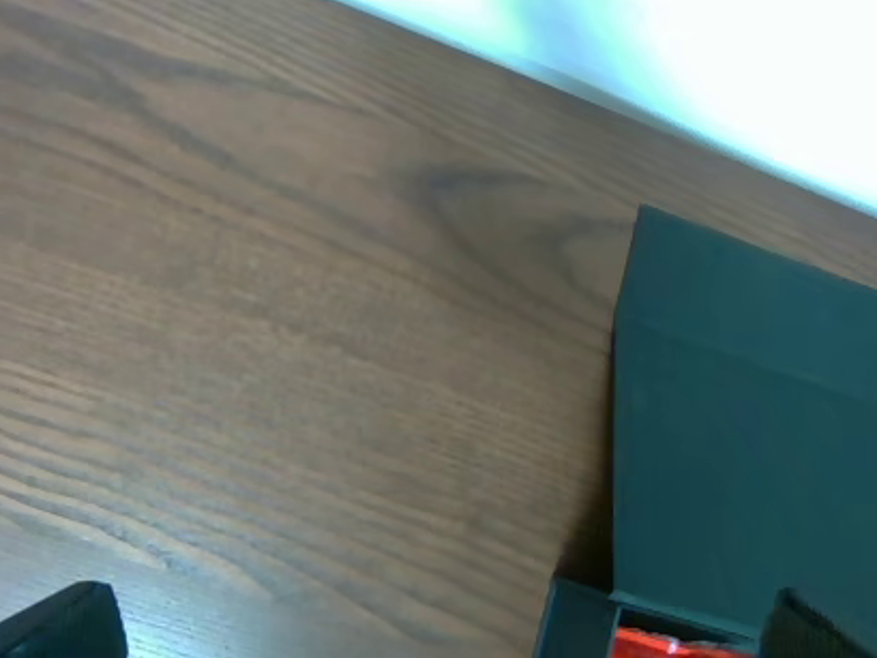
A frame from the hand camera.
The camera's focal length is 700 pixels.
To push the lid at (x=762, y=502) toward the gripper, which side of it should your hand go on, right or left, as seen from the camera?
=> right
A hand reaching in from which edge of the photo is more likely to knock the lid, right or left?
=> right
